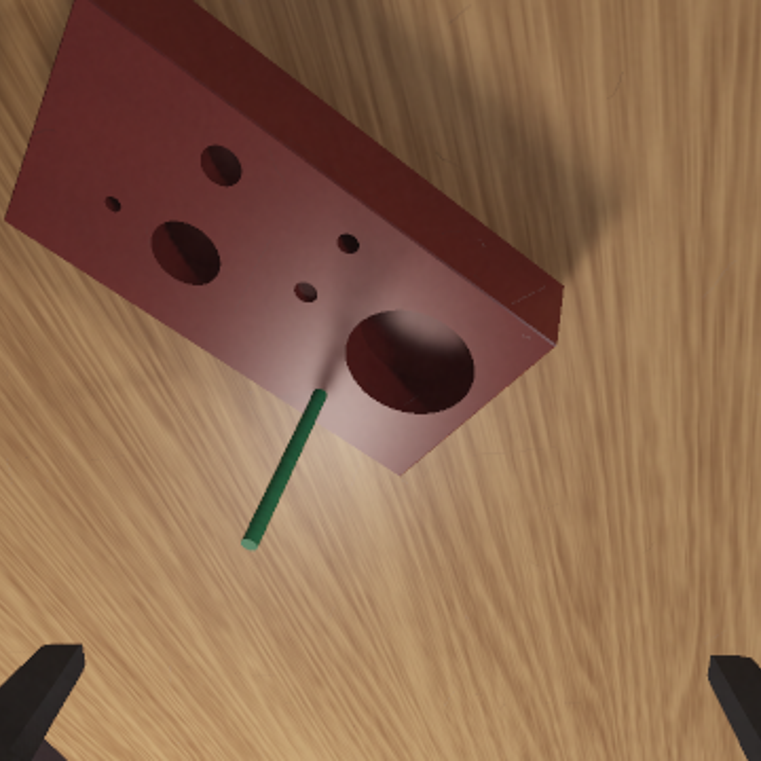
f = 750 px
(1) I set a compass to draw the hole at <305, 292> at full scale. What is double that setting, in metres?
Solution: 0.007 m
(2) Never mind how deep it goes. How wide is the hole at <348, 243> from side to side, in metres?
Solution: 0.006 m
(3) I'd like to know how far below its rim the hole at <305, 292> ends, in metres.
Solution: 0.003 m
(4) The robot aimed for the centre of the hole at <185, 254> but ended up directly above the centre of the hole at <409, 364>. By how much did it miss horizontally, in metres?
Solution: 0.072 m
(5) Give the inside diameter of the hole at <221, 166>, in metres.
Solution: 0.011 m
